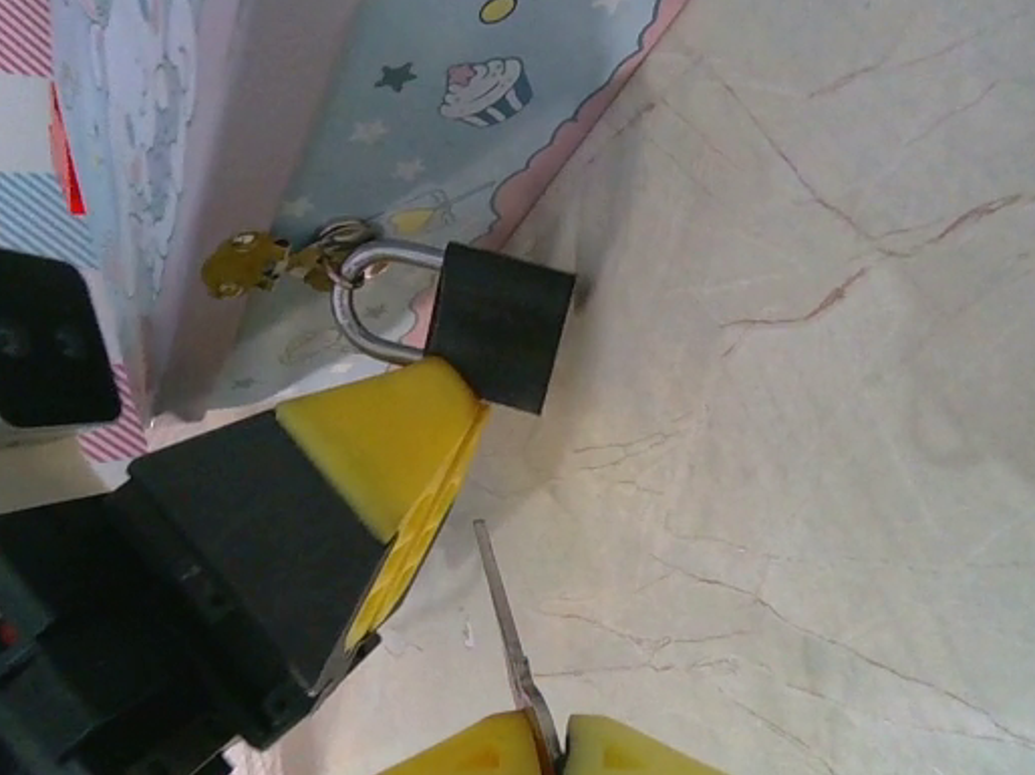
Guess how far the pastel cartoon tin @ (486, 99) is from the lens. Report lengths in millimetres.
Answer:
140
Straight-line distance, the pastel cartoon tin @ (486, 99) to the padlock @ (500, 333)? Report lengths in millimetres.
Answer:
45
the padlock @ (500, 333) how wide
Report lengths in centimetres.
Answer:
2.5
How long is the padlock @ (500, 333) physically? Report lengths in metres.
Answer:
0.051
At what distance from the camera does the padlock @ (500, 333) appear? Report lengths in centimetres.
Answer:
16.5
